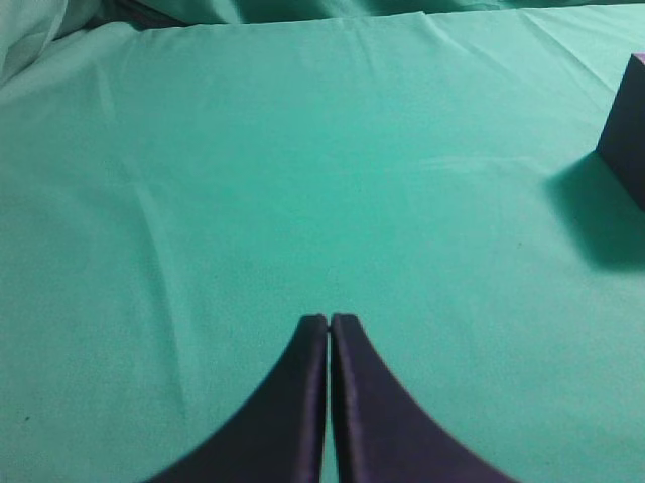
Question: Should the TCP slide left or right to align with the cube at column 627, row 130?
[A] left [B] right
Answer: B

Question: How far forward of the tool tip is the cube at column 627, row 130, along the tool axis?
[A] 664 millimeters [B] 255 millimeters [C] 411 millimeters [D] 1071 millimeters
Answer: B

